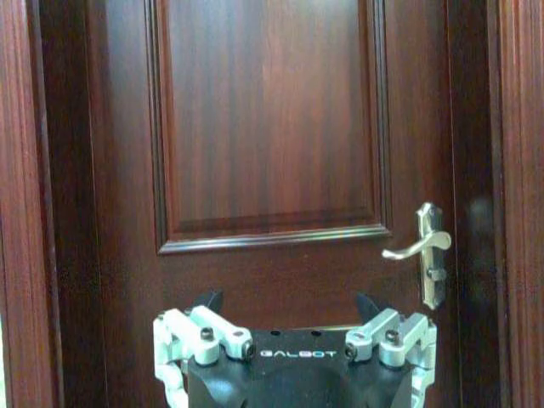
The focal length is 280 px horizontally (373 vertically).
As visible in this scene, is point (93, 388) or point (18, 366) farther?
point (93, 388)

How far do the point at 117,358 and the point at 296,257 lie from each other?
37.1 cm

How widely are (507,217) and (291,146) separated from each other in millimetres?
339

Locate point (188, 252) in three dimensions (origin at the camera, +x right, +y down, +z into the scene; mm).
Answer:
(-167, 65, 521)

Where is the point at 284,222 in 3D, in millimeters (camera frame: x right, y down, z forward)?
(14, 21, 519)

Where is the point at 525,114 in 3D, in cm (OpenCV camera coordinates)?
(35.1, -9.8, 39.0)

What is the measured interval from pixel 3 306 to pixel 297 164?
49.7 centimetres

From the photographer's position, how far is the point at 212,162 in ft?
1.72

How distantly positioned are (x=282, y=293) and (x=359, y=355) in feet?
1.32

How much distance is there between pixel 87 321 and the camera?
1.598 ft

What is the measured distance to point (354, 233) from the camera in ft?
1.68

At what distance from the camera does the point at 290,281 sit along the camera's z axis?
1.694 feet

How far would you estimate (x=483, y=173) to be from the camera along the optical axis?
1.414 feet

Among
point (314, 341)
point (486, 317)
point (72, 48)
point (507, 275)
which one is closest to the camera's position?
point (314, 341)

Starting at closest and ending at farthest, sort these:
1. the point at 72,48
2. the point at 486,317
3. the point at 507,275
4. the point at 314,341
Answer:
the point at 314,341 < the point at 507,275 < the point at 486,317 < the point at 72,48

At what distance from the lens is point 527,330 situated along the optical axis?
390 mm

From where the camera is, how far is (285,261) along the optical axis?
517 millimetres

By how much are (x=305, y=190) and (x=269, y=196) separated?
2.70 inches

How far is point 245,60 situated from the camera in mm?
520

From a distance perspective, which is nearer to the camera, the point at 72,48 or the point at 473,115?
the point at 473,115

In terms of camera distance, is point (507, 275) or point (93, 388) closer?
point (507, 275)

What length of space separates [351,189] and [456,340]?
0.28 meters

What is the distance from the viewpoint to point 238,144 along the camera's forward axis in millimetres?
521
